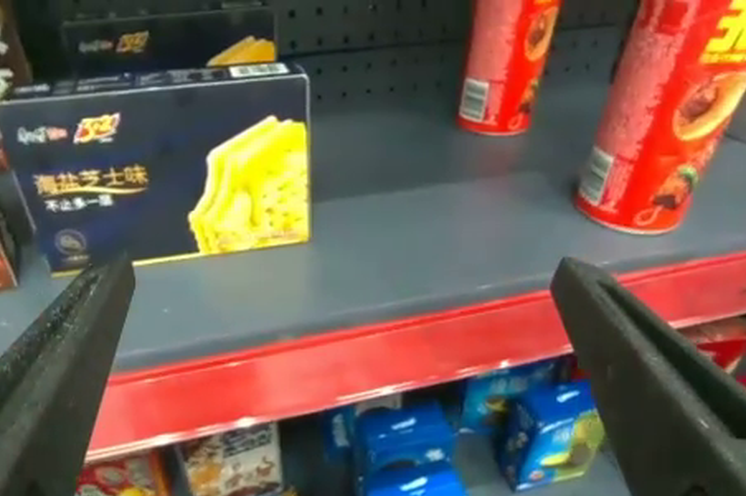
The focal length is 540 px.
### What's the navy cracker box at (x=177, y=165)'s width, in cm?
It measures about 10.6 cm.

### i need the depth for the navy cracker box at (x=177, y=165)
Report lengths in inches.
Looks like 11.8 in.

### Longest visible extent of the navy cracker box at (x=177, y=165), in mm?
I'd guess 159 mm.

